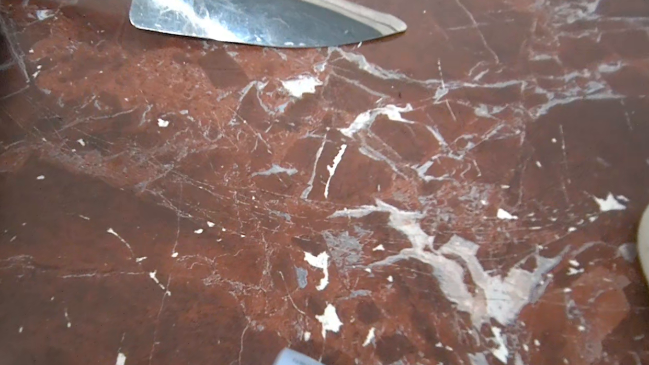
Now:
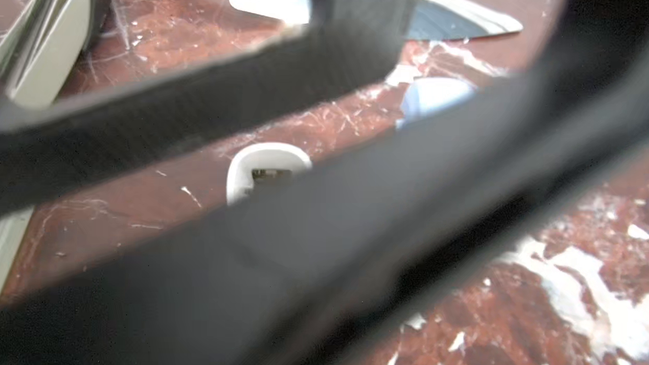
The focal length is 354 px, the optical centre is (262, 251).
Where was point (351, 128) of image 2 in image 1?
[263, 146]
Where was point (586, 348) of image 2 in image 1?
[468, 322]
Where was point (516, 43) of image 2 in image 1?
[402, 43]
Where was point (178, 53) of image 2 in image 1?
[83, 82]
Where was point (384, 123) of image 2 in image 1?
[293, 137]
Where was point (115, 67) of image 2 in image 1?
[18, 104]
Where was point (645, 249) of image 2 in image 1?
[509, 228]
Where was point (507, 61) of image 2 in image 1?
[395, 62]
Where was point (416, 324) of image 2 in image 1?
[335, 328]
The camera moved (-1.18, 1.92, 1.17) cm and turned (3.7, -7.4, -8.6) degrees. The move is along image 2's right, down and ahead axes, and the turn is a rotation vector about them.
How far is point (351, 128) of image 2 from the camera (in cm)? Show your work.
Match in image 1: (263, 146)
Lens distortion: small, but non-square pixels can throw off triangulation
Estimated depth ≈ 16.8 cm
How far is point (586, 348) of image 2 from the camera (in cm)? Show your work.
Match in image 1: (468, 322)
Lens distortion: small
Without the rotation = (468, 322) rotated by (-3.7, 7.4, 8.6) degrees = (523, 391)
Disparity in x = 523 − 586 = -63 px
Pixels from centre = 523 − 262 = 261 px
Depth = (focal length × move right − pixels from centre × move ahead) ÷ disparity = (354 × (-1.18) − 261 × 1.17) ÷ (-63) = (-417.72 − 305.37) ÷ (-63) = -723.09 ÷ (-63) = 11.5 cm
